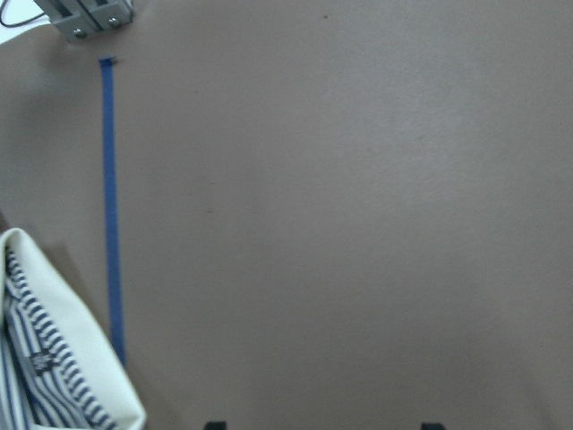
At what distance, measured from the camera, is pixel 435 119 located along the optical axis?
280mm

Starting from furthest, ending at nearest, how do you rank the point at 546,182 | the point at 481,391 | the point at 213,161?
the point at 213,161
the point at 546,182
the point at 481,391

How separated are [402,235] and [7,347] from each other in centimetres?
27.4

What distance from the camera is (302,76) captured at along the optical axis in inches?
12.26

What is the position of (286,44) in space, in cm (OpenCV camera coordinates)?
(-0.1, -13.2, 32.4)

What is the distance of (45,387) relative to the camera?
0.877 ft

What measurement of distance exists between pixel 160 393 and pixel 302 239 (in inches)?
5.11

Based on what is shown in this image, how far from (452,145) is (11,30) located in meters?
0.411

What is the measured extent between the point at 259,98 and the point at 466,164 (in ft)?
0.506

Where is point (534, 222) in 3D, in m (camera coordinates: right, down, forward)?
(0.147, 0.005, 0.246)

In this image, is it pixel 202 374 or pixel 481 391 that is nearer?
pixel 481 391

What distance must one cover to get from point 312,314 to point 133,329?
0.120m

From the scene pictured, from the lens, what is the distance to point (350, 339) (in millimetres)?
244

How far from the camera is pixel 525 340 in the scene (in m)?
0.226

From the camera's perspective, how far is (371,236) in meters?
0.262

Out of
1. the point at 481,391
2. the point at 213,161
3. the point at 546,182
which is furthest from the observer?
the point at 213,161

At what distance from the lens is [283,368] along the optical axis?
0.246 m

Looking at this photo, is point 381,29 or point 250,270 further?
point 381,29

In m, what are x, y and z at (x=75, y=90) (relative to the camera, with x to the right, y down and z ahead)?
(-0.180, -0.104, 0.350)

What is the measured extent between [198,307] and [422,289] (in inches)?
5.53

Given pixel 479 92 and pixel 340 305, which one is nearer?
pixel 340 305

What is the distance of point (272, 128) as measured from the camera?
302mm

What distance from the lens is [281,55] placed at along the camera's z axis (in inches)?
12.66
